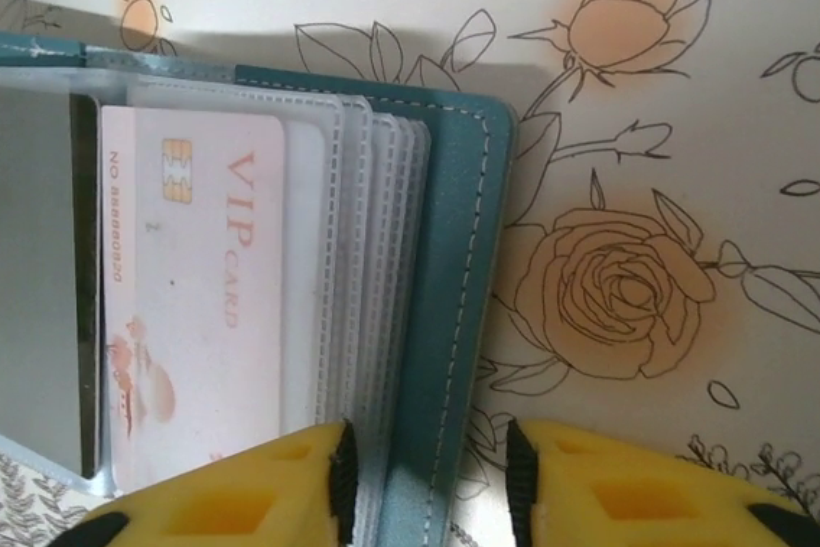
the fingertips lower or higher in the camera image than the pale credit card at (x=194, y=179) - Lower.
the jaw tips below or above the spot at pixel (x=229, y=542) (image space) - Above.
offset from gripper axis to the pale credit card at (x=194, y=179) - Left 0.04 m; up 0.04 m.
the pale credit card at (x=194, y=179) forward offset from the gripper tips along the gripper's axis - 0.02 m.
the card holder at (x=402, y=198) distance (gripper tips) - 0.04 m.
